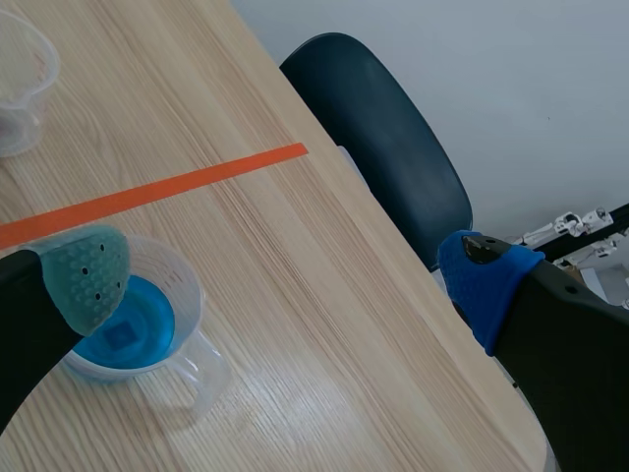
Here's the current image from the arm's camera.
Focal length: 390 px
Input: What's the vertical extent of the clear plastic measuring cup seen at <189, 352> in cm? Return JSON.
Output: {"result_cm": 8.6}
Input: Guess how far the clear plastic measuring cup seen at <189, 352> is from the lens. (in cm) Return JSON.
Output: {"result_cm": 25.8}
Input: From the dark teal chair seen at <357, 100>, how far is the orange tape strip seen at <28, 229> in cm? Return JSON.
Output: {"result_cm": 49.1}
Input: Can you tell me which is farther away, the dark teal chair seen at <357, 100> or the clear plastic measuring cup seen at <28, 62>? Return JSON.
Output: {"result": "dark teal chair"}
